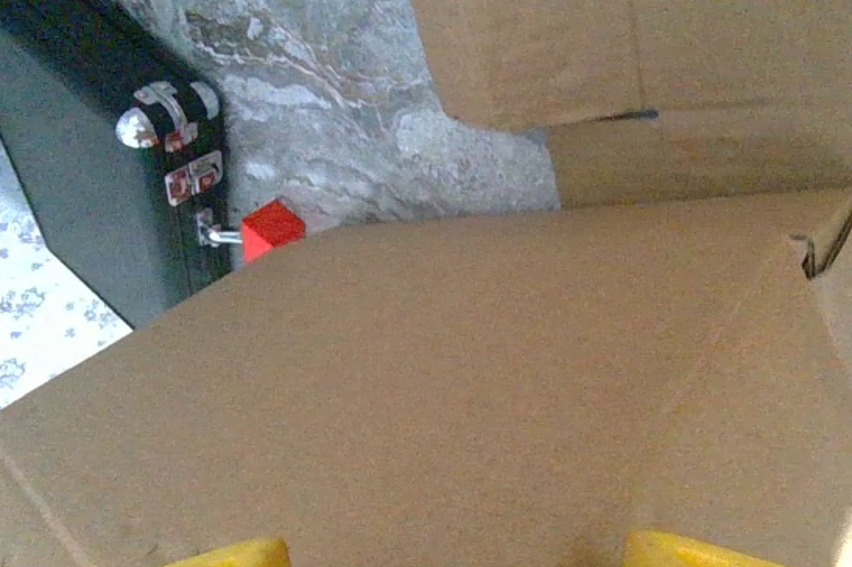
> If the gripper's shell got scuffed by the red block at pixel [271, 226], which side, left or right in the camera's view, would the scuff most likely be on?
left
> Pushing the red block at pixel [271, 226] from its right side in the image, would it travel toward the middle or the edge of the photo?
the edge
